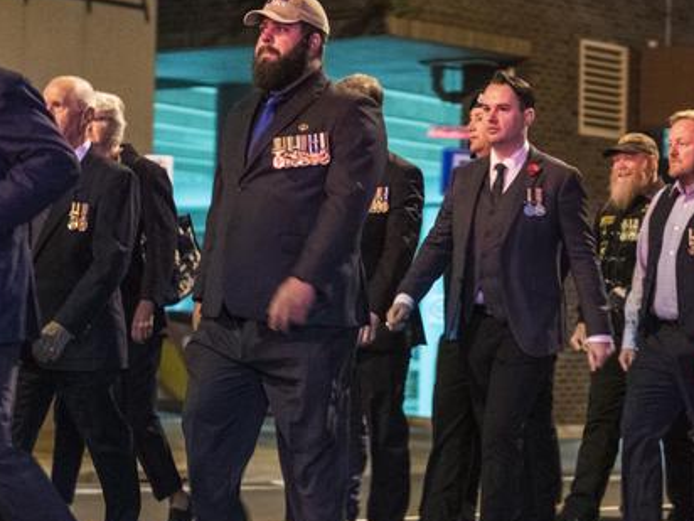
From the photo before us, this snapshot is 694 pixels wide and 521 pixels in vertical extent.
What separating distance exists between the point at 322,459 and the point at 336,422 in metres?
0.16

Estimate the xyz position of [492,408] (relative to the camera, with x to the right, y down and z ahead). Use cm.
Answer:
(57, 58, 1549)

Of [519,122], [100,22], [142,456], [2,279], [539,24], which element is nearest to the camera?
[2,279]

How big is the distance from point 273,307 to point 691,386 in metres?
3.67

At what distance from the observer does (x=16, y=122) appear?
12.4 m

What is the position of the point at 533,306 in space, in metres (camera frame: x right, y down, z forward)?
(0.73, 0.18, 15.60)

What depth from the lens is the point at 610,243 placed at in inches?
812

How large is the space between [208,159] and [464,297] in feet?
148

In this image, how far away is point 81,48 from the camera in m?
31.9

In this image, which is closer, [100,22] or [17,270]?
[17,270]

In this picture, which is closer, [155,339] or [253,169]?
[253,169]

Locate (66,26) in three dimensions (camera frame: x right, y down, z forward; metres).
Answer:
(-2.23, -1.86, 31.73)

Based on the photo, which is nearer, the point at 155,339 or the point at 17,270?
the point at 17,270

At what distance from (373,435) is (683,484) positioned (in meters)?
2.74

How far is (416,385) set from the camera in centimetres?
4699

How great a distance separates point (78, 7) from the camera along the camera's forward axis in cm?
3191

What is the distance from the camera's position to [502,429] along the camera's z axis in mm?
15383

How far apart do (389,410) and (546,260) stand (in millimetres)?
2379

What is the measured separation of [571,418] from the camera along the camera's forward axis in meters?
42.1

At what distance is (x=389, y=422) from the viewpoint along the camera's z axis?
18036 mm

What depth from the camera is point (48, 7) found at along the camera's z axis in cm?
3150

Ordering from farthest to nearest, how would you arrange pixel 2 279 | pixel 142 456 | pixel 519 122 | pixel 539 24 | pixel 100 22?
pixel 539 24
pixel 100 22
pixel 142 456
pixel 519 122
pixel 2 279

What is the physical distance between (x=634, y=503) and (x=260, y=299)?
3546mm
